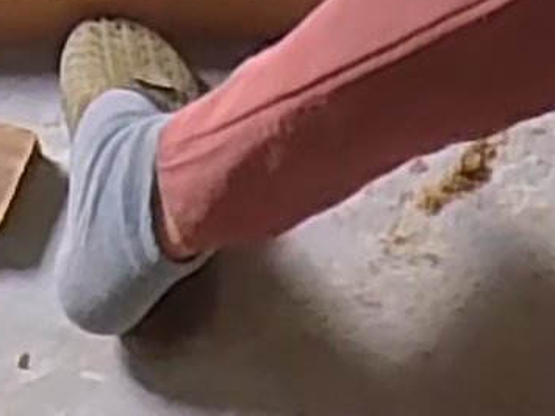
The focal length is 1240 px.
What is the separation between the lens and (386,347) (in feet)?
2.26

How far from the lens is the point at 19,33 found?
2.542 feet

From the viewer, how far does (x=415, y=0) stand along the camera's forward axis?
0.51m

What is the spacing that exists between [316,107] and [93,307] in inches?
6.78

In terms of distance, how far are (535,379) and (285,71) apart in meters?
0.24

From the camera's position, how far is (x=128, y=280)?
0.61 meters

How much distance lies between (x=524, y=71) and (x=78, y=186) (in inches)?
9.65

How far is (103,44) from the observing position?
74.5 cm

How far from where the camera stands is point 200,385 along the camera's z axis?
26.09 inches

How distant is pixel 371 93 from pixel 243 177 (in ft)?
0.26

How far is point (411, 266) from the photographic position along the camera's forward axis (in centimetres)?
71.6

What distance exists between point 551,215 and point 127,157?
0.26 metres

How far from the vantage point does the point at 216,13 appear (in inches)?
30.28

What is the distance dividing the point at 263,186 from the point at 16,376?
191 millimetres

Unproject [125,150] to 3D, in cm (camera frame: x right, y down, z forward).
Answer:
(-7.7, -2.9, 62.4)

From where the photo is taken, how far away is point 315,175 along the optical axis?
571 millimetres

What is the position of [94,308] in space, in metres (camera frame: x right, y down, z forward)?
(-0.094, 0.052, 0.635)

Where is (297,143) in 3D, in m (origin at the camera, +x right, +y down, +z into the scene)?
(0.009, -0.029, 0.558)
